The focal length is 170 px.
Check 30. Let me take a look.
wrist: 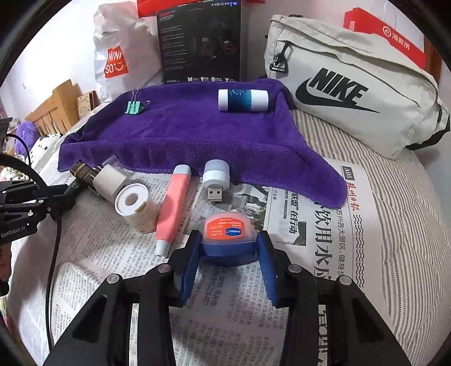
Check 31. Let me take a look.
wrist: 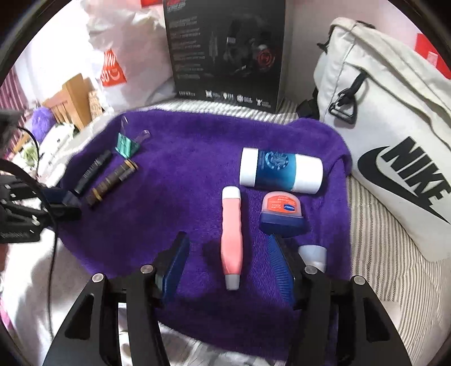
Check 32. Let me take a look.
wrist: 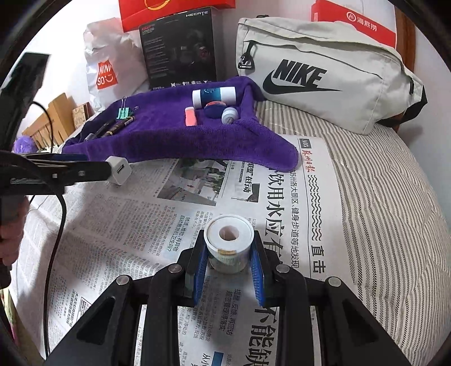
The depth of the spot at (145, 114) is 30.5 centimeters.
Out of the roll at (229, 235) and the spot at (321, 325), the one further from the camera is the roll at (229, 235).
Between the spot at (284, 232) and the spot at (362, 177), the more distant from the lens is the spot at (362, 177).
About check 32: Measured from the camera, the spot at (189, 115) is 24.4 centimeters away.
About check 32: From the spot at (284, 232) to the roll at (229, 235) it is 4.8 centimeters.
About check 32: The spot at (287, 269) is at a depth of 7.7 centimeters.
